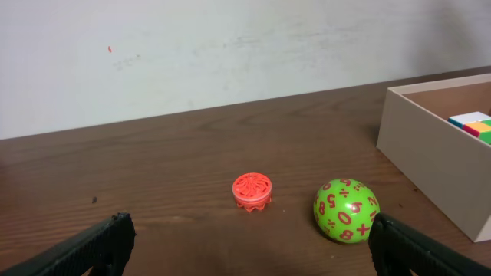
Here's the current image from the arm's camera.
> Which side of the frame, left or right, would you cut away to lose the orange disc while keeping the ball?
left
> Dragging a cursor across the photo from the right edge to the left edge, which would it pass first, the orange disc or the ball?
the ball
